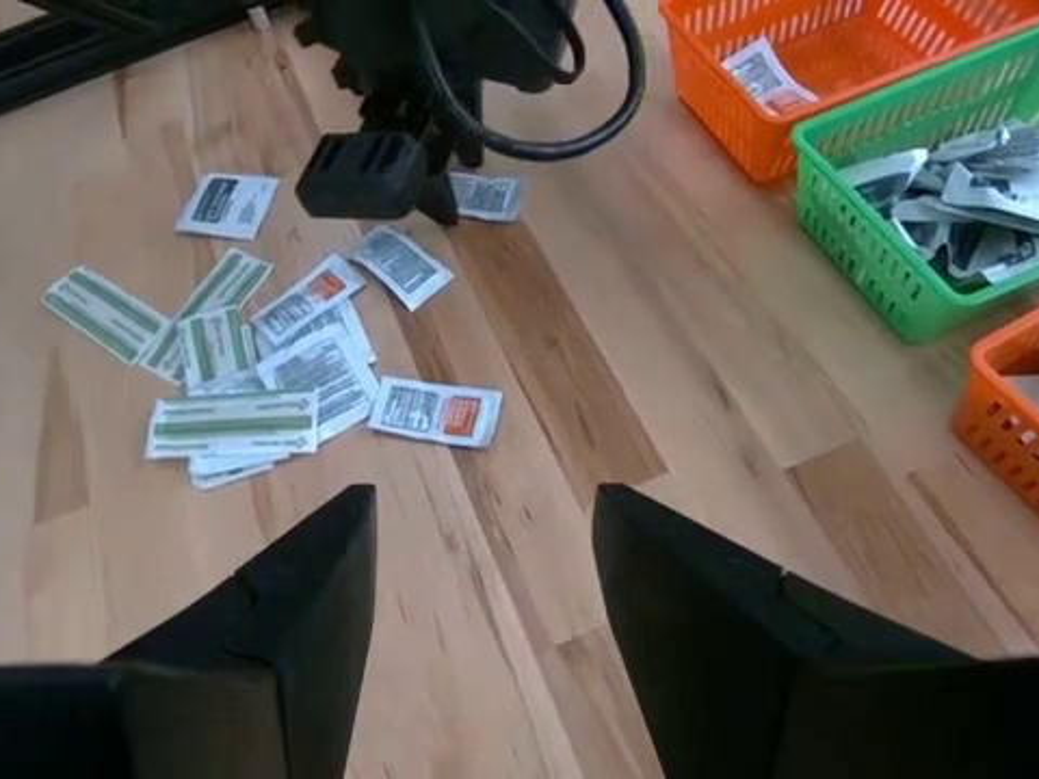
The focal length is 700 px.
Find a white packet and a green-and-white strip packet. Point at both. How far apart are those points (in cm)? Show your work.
White packet: at (427, 412), depth ≈ 34.8 cm
Green-and-white strip packet: at (85, 299), depth ≈ 42.4 cm
Offset in the image plane ≈ 21.9 cm
Depth offset = 42.4 − 34.8 = 7.6 cm
Straight-line distance = √(offset in the image plane² + depth offset²) = √(21.9² + 7.6²) = 23.2 cm
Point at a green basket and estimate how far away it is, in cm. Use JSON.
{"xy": [1033, 78], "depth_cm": 34.3}
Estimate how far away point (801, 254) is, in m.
0.36
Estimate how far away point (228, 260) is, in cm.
42.0
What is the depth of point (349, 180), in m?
0.34
